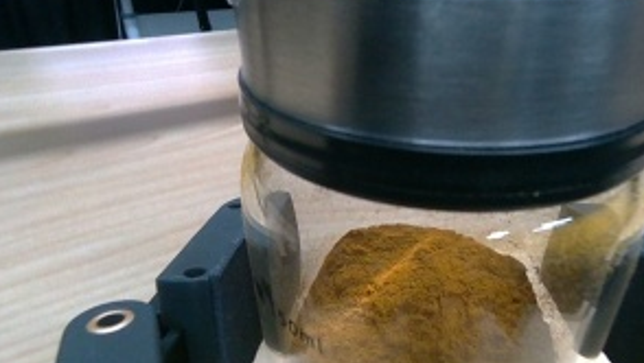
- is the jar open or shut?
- it looks shut, with the metal top sitting on it.
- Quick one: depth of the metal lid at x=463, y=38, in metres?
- 0.045 metres.
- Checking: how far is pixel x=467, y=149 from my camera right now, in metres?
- 0.050 metres.
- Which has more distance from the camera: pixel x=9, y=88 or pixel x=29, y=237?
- Pixel x=9, y=88.
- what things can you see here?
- a glass jar with a metal top, orange-brown powder, dark gripper parts, a wooden table
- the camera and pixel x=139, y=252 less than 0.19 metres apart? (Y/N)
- N.
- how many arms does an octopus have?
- an octopus has eight arms.
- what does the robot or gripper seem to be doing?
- it seems to be gripping or reaching around a container on a table.
